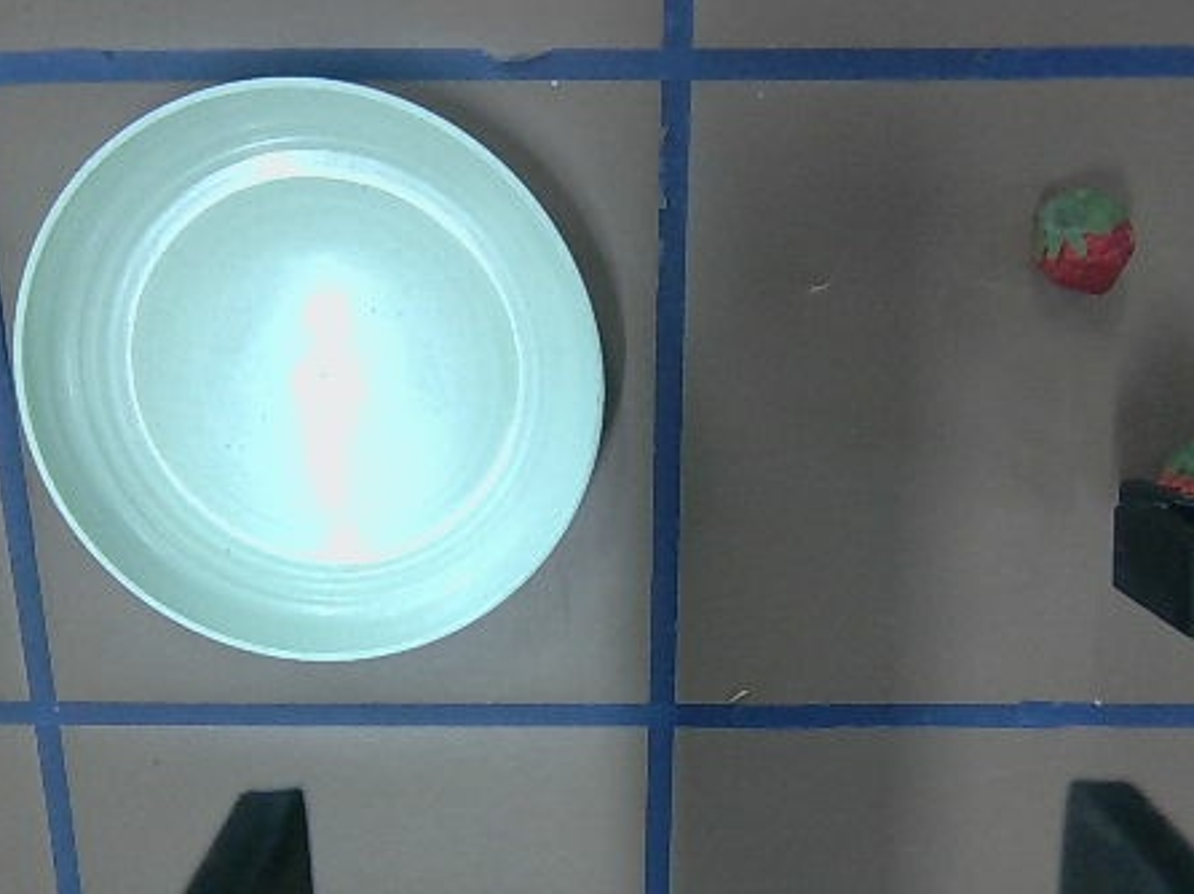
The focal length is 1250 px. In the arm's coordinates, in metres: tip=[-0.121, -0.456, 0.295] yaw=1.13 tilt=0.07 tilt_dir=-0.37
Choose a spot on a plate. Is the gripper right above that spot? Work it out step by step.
Plate: at (309, 354)
Going straight down, the gripper lands at: (640, 384)
Error right in the image ≈ -0.115 m
Error up in the image ≈ 0.014 m
Image right, in the arm's axes = (cos(yaw), sin(yaw)) = (cos(1.13), sin(1.13)) = (0.427, 0.904)
Image up, in the arm's axes = (-sin(yaw), cos(yaw)) = (-0.904, 0.427)
Move = error right × image right + error up × image up = -0.115 × (0.427, 0.904) + 0.014 × (-0.904, 0.427) = (-0.062, -0.098) m
Target = tip + move = (-0.121, -0.456) + (-0.062, -0.098) = (-0.183, -0.554) m
Distance to move = √((-0.062)² + (-0.098)²) = 0.116 m
Lined up (within 0.02 m)? 0.116 ≥ 0.02, so no
